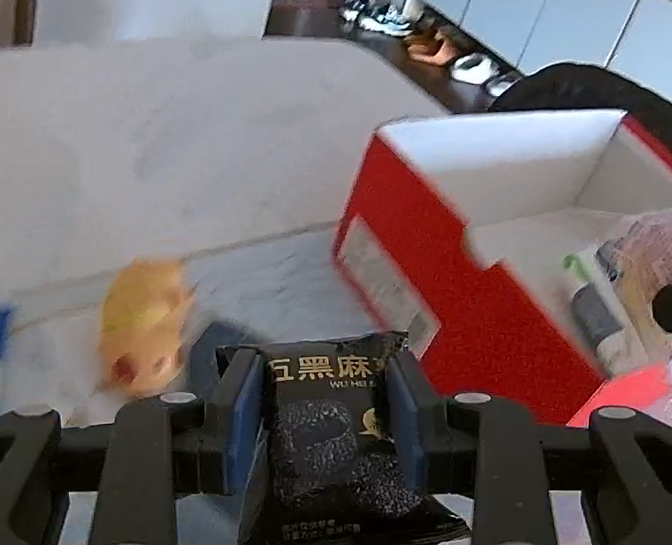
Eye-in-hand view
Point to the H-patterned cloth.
H-patterned cloth not found.
